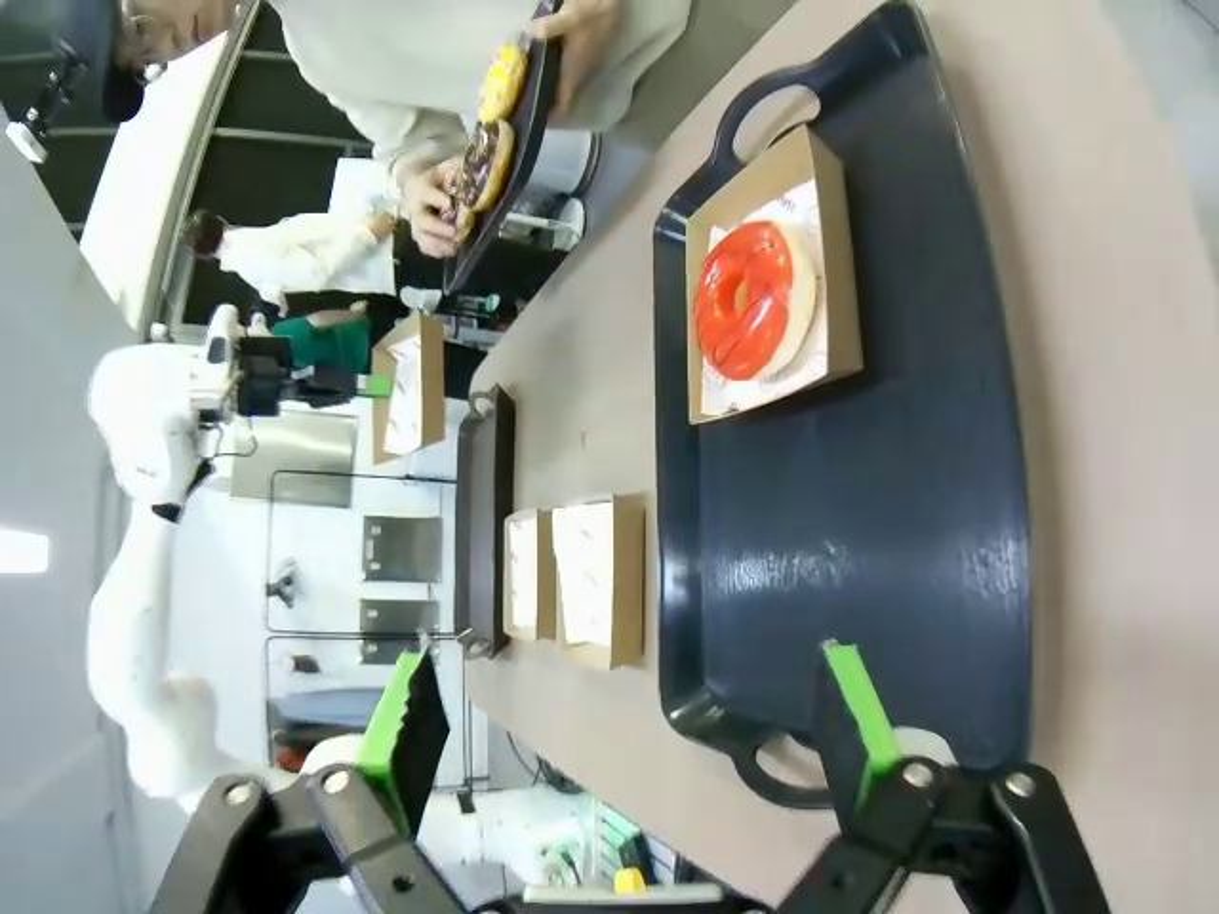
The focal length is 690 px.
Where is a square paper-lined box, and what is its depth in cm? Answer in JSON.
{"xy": [599, 534], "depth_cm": 58.6}
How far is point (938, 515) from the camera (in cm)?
28.2
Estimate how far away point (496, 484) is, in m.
0.916
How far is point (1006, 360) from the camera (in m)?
0.248
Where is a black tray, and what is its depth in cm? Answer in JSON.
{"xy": [852, 513], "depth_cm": 33.3}
